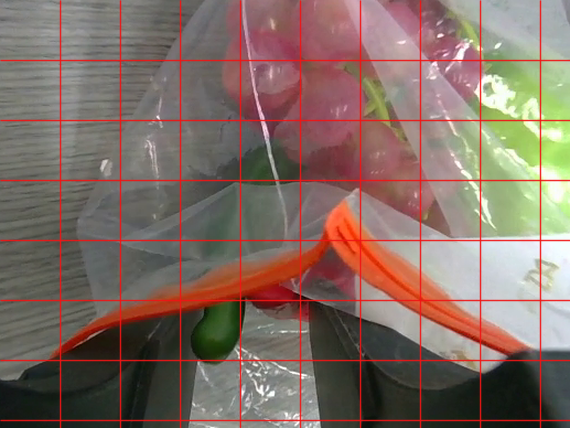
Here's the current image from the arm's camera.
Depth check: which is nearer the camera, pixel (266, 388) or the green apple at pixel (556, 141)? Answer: The green apple at pixel (556, 141)
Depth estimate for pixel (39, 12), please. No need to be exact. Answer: 5 inches
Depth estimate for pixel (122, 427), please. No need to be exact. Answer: 3 inches
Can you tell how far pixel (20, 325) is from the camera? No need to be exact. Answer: 5 inches
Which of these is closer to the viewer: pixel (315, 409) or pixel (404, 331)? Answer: Pixel (404, 331)
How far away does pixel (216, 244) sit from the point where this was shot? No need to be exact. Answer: 5 inches
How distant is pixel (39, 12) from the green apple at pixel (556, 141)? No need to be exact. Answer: 6 inches
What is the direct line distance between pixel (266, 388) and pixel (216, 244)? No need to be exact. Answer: 3 inches
